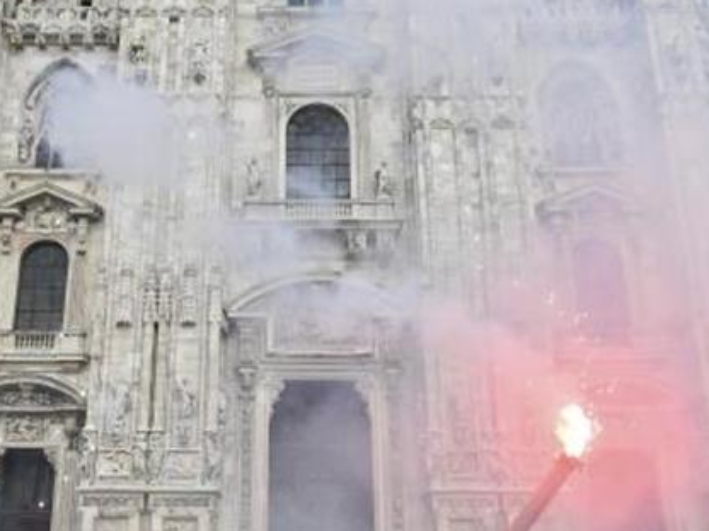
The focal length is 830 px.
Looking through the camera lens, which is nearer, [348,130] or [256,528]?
[256,528]

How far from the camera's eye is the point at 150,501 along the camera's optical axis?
15285 mm

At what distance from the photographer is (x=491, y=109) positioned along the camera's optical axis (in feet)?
61.1

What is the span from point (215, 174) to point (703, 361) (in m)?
10.6

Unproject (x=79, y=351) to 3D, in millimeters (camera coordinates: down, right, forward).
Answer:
(1852, -5918, 17307)

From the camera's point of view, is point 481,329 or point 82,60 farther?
point 82,60

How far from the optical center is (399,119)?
64.3 feet

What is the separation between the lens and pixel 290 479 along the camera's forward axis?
17.0 meters

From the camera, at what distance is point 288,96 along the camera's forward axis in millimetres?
19789

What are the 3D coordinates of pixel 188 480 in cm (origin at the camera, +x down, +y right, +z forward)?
(412, -320, 1546)

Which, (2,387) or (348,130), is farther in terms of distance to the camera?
(348,130)

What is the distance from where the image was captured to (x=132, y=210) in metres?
17.5

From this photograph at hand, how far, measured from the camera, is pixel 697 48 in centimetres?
1934

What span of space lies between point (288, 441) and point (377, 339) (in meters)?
2.84

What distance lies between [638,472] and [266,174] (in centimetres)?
1005

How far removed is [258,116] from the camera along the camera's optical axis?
1960 centimetres

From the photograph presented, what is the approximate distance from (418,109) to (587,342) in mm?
6133

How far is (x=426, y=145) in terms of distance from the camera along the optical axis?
720 inches

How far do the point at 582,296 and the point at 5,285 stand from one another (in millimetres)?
12576

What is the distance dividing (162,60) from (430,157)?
641cm

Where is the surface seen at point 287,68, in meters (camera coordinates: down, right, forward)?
(-4.63, -1.67, 20.06)
